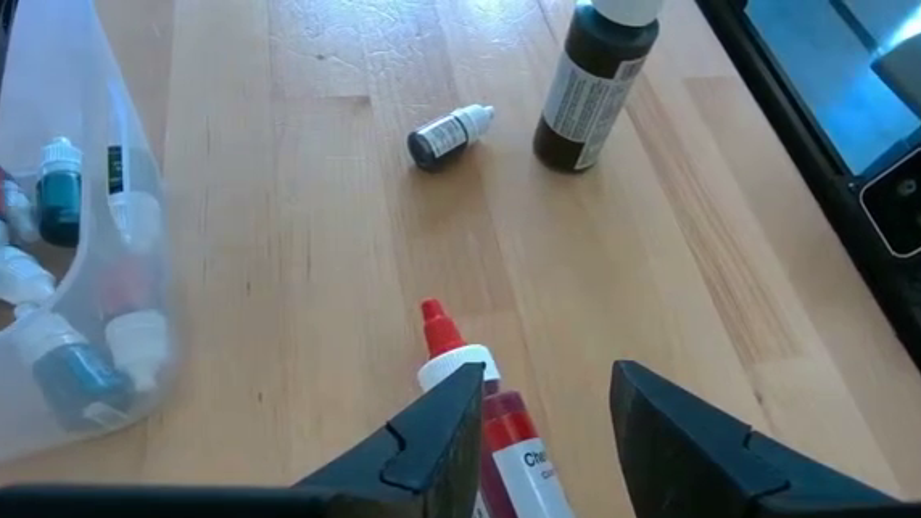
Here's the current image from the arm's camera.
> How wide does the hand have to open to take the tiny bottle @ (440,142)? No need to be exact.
2cm
